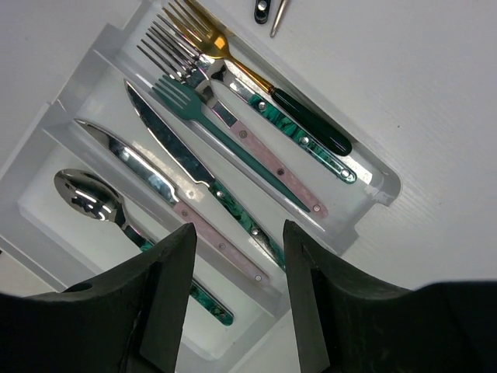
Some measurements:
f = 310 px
The white tray @ 374,186 lies ahead of the gripper tips, along the gripper axis, by ten centimetres.
The teal-handled spoon @ 89,195 lies ahead of the gripper tips, along the gripper axis, by nine centimetres.
To reach the white tray @ 374,186, the hand has to go right.
The side-to-side move that centers the gripper on the teal-handled spoon @ 89,195 is thirteen centimetres left.
